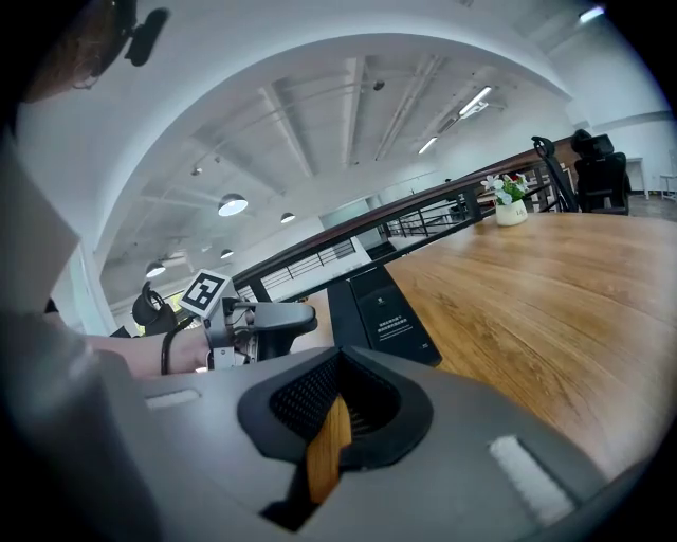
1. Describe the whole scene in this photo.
A wide-angle view from a gripper shows a wooden table with a flat black box-like item with pale writing and a white pot of flowers on it. Another hand-held gripper with a black-and-white square marker is on the left, with someone's arm beside it. Behind the table are a dark railing, black chairs and a white ceiling with beams and hanging lamps.
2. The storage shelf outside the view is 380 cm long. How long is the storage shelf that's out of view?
The storage shelf is 380 cm long.
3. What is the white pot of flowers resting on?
The wooden table
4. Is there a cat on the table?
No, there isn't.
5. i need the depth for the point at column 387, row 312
0.217 metres
